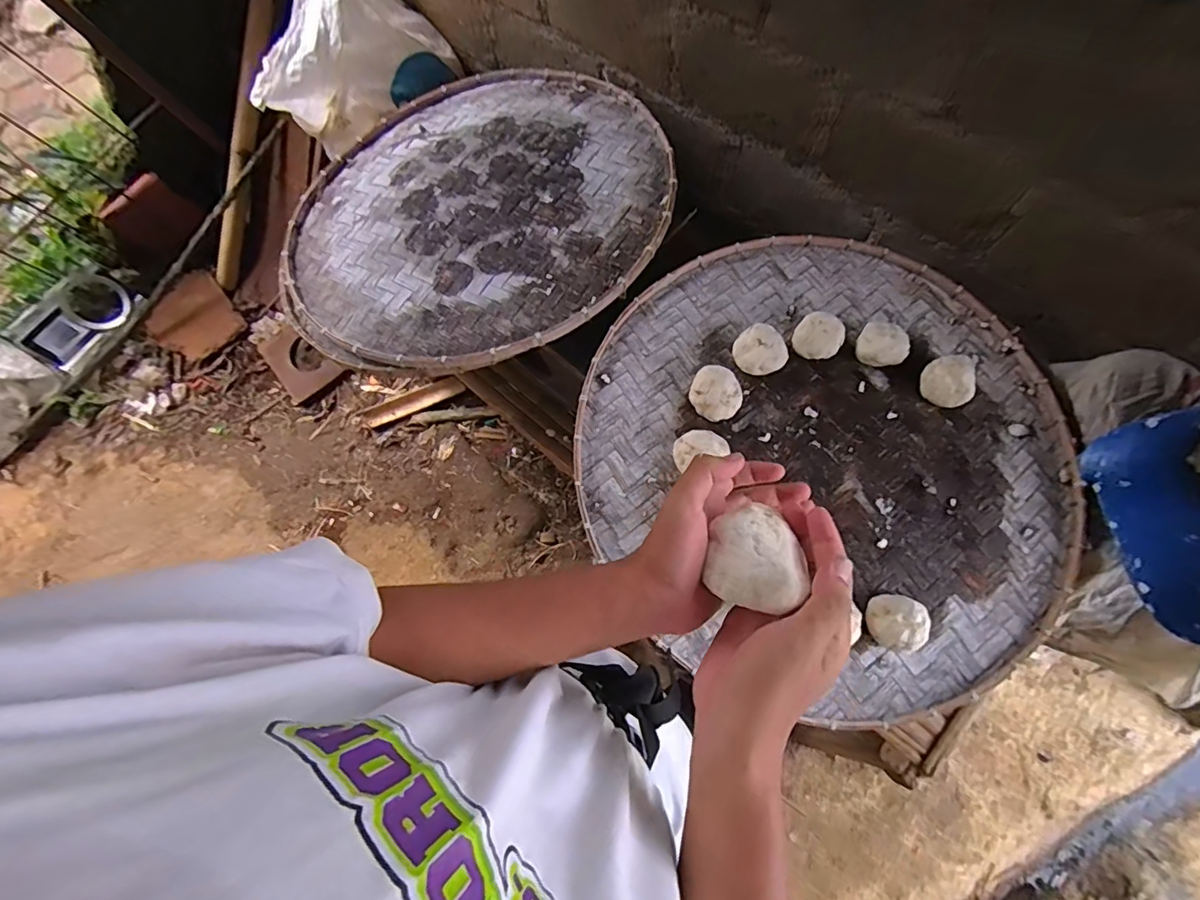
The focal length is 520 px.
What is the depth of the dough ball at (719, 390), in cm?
77.7
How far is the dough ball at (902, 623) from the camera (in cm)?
68.2
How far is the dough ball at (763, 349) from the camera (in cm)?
80.3
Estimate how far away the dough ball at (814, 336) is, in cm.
81.0
